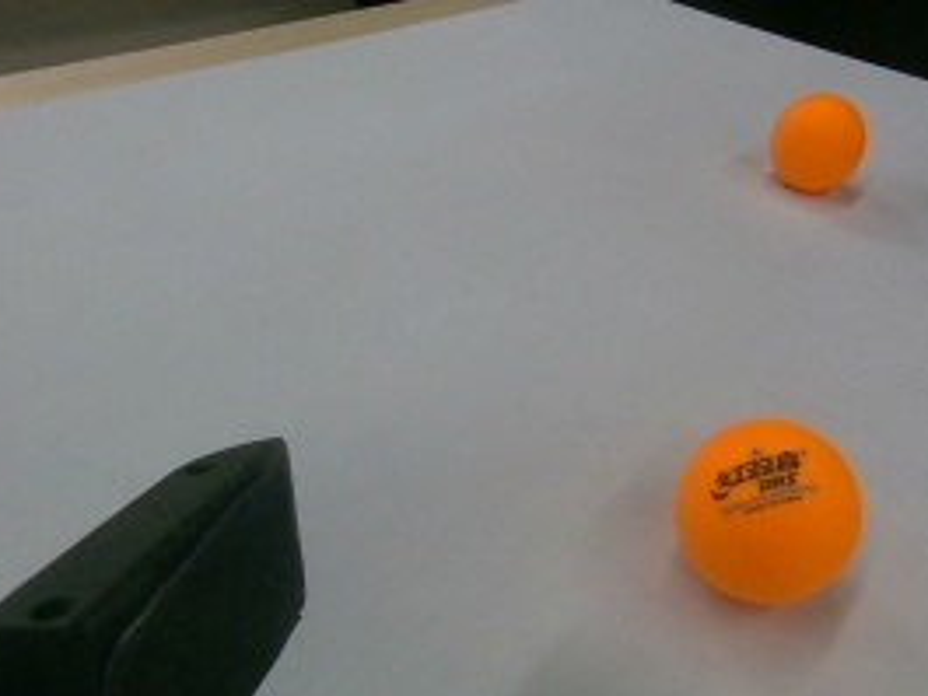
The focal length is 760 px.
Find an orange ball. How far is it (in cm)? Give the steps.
Pixel: (817, 134)
Edges: (785, 111), (849, 175)
Size in pixels = √((849 - 785)² + (175 - 111)²) = 91 px
True size ≈ 3.8 cm
Depth = focal length · true size / size in pixels = 760 · 3.8 / 91 = 31.7 cm
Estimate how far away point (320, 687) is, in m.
0.151
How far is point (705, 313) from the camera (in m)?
0.259
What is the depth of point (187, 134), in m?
0.321
